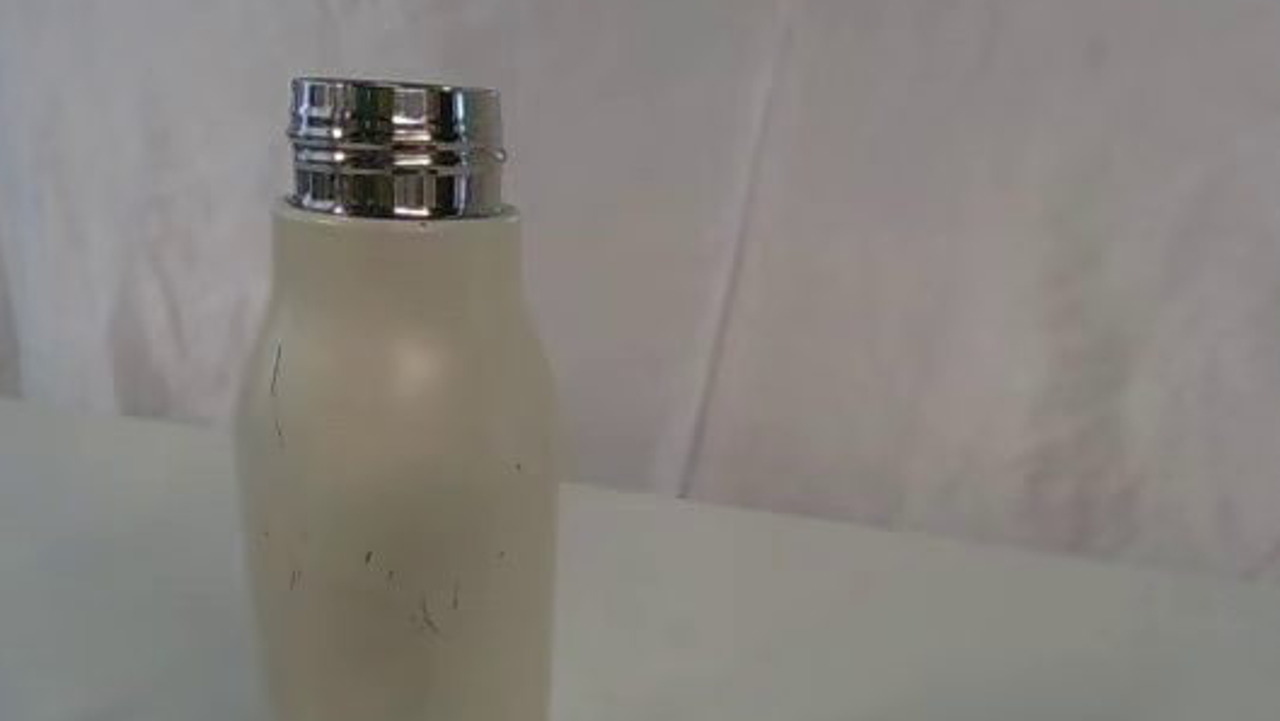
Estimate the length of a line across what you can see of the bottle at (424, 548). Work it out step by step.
Real size ≈ 6.6 cm
Edge pixels: (244, 556), (551, 544)
Size in pixels = √((551 − 244)² + (556 − 544)²) = 307 px
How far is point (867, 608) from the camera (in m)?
0.464
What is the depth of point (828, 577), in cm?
49.5
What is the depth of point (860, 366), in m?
0.571
